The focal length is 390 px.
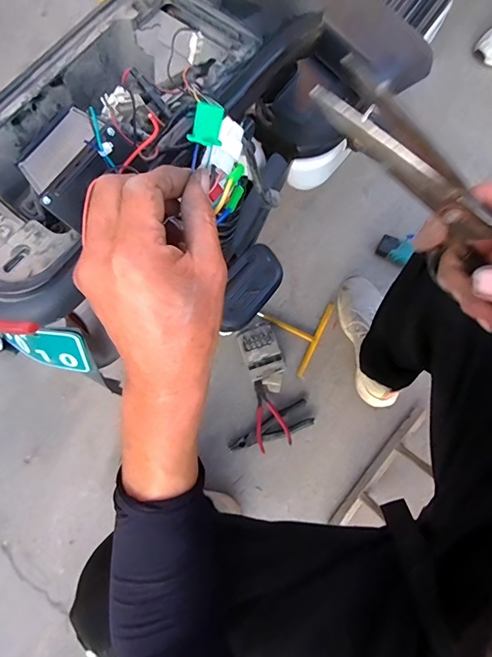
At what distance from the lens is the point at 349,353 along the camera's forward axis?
0.857 meters

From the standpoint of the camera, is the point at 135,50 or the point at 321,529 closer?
the point at 135,50

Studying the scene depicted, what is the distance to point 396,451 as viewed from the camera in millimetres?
786

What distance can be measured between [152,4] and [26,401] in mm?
799

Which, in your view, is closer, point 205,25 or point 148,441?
point 148,441

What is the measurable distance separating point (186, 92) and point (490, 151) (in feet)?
2.908

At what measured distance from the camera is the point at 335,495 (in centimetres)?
80.6

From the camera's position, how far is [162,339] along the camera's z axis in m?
0.221

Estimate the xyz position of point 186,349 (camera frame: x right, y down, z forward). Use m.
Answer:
(-0.035, 0.012, 0.226)

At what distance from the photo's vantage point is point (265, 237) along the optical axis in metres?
0.890

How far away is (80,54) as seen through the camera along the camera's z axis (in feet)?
1.134

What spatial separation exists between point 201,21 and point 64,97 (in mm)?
148

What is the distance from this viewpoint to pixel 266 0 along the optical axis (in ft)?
1.265

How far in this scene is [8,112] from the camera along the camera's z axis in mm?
327

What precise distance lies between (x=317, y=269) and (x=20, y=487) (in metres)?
0.817

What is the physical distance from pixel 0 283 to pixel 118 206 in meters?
0.141

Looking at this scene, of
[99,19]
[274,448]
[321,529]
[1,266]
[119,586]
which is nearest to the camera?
[119,586]

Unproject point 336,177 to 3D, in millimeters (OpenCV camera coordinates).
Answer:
(209, -347, 898)

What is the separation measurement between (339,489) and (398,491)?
114mm

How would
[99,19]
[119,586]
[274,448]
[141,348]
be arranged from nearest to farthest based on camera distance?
[141,348], [119,586], [99,19], [274,448]

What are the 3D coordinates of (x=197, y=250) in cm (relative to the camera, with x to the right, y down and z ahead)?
(-2.9, -4.6, 22.9)

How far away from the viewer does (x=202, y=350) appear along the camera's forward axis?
0.763 ft

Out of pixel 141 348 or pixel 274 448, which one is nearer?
pixel 141 348
